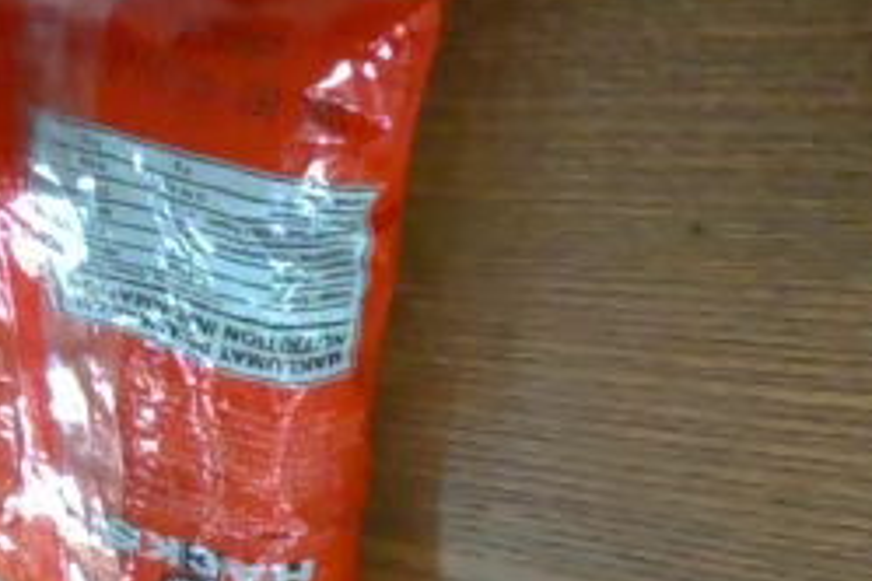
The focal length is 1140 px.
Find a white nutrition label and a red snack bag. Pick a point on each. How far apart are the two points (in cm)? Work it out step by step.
White nutrition label: pixel (211, 246), depth ≈ 14.3 cm
Red snack bag: pixel (103, 36), depth ≈ 13.5 cm
Gap across the image ≈ 2.6 cm
Depth gap = 14.3 - 13.5 = 0.8 cm
Total distance = √(gap across the image² + depth gap²) = √(2.6² + 0.8²) = 2.7 cm
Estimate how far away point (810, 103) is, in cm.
13.4
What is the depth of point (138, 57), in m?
0.13
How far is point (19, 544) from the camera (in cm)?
19.1
